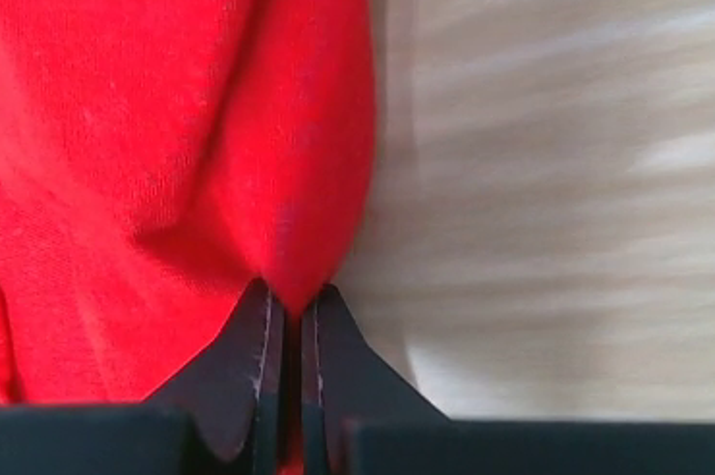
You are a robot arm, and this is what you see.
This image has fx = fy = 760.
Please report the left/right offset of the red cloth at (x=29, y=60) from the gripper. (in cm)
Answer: left 5 centimetres
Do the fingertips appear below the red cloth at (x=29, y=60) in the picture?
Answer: yes
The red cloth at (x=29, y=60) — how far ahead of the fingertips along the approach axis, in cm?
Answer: 3 centimetres
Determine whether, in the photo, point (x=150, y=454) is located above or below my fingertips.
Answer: below
